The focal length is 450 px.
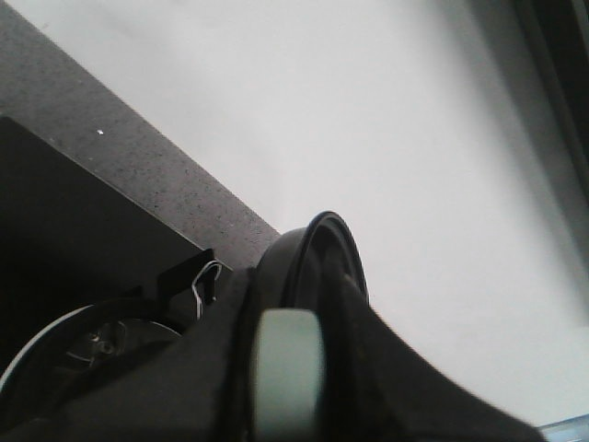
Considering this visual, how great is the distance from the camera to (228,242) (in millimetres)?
446

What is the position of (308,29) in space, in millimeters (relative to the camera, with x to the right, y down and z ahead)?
(11, -139, 367)

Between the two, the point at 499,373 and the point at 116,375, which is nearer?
the point at 116,375

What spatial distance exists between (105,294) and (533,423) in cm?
104.9

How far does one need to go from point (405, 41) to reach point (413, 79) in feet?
0.122

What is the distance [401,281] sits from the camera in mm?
619

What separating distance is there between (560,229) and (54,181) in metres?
0.541

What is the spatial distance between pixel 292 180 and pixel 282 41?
0.155 meters

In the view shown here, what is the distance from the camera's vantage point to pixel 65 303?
27.1 centimetres

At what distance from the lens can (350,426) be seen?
0.243 ft

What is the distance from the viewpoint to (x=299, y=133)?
441 millimetres

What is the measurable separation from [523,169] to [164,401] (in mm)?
493

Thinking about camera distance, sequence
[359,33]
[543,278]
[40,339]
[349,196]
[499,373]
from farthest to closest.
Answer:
1. [499,373]
2. [543,278]
3. [349,196]
4. [359,33]
5. [40,339]

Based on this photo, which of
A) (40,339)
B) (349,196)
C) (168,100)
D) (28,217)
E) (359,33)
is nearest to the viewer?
(40,339)

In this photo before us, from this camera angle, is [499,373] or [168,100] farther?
[499,373]

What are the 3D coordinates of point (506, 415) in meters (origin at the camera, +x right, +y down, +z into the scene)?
(0.029, 0.030, 0.063)

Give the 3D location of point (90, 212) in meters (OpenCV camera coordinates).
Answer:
(-0.143, 0.008, 0.317)

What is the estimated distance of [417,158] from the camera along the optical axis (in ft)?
1.522

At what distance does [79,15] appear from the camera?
359 millimetres

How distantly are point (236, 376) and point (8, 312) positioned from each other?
0.218 meters

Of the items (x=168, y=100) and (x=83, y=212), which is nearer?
(x=83, y=212)

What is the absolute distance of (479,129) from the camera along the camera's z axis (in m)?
0.440

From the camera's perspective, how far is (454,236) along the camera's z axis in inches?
21.75
